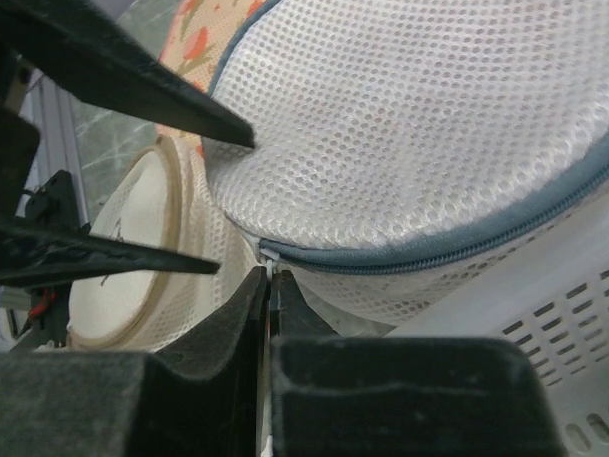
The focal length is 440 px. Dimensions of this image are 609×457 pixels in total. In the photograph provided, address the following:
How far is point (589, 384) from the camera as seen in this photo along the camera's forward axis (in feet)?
0.61

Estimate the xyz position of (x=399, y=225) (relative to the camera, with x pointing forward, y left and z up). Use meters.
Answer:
(0.120, -0.026, 0.001)

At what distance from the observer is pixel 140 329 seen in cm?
27.9

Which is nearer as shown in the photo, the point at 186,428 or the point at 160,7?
the point at 186,428

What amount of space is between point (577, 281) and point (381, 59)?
0.09m

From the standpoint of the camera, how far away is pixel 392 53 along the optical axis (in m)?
0.15

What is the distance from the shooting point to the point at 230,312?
3.94 inches

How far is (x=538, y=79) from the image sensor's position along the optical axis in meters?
0.13

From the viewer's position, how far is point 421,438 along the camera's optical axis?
0.03 m

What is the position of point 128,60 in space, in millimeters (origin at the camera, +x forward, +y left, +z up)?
(123, 51, 49)

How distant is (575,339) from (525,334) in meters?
0.03

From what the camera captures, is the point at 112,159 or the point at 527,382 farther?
the point at 112,159

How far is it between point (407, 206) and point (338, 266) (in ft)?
0.09

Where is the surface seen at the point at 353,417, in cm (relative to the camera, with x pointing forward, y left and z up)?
(3.1, -0.3, -1.3)

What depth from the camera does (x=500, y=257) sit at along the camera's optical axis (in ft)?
0.41

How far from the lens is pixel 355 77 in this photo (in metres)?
0.15

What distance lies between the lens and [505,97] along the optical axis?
129 millimetres

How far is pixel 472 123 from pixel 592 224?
42 mm

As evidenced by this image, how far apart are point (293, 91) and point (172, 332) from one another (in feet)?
0.64

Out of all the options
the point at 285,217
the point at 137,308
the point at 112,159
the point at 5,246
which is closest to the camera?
the point at 5,246

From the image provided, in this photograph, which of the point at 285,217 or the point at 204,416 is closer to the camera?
the point at 204,416

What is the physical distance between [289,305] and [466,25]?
0.11 m

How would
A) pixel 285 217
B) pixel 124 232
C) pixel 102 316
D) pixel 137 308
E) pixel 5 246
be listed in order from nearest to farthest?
pixel 5 246 → pixel 285 217 → pixel 137 308 → pixel 102 316 → pixel 124 232
